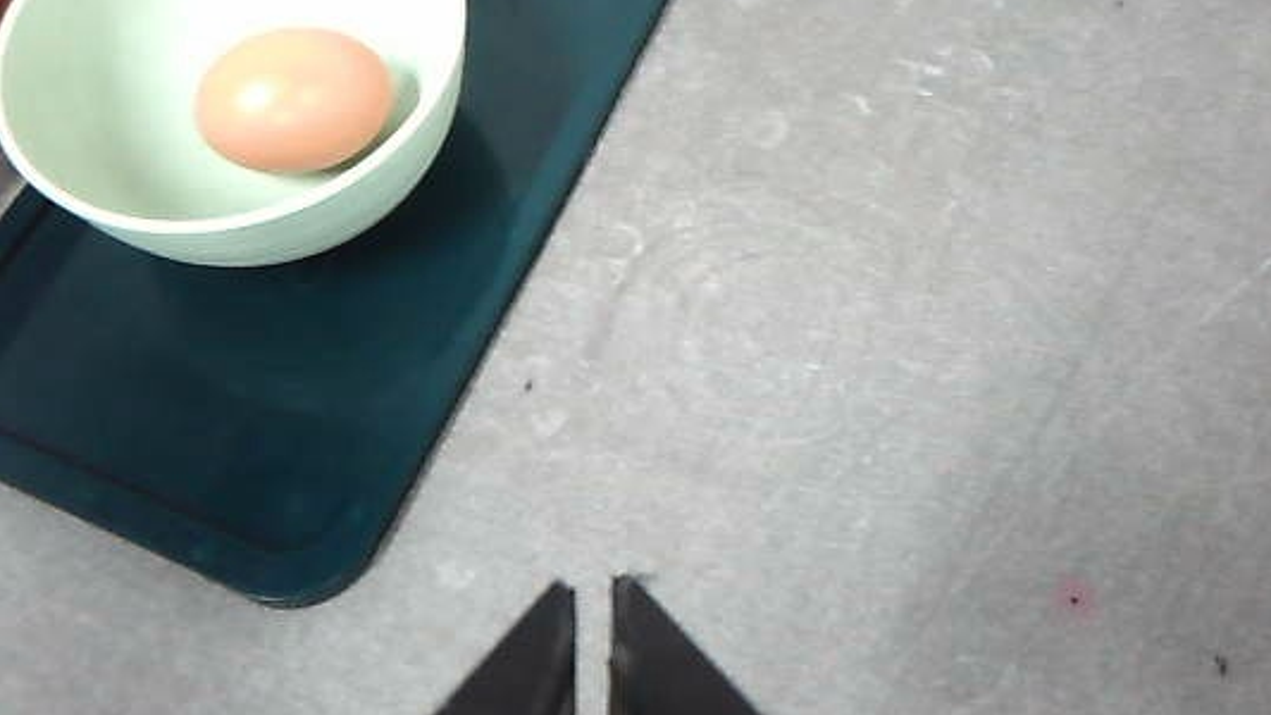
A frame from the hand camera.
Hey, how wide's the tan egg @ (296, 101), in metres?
0.059 m

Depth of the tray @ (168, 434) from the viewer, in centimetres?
31.5 cm

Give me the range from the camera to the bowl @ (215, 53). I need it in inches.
13.8 in

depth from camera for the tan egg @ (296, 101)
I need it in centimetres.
31.4 cm

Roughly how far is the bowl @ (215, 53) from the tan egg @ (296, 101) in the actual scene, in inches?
2.2 in

